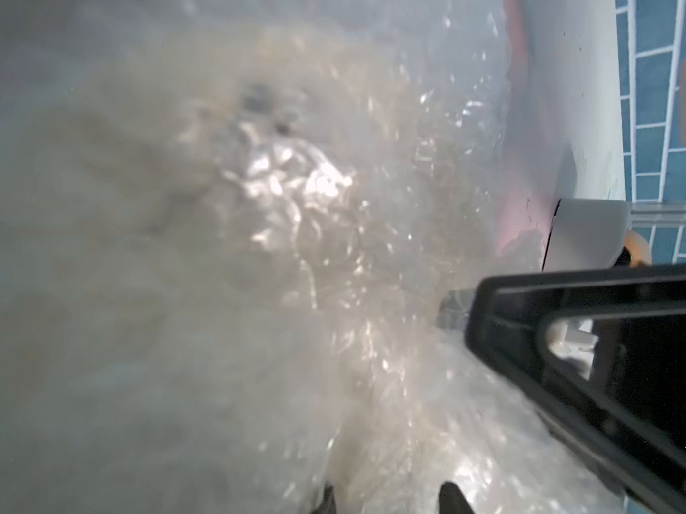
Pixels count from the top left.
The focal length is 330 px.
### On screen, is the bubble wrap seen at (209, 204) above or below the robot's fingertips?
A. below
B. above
B. above

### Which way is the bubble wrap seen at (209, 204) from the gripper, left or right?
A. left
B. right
A. left

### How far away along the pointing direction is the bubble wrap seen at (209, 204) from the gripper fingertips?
5 mm

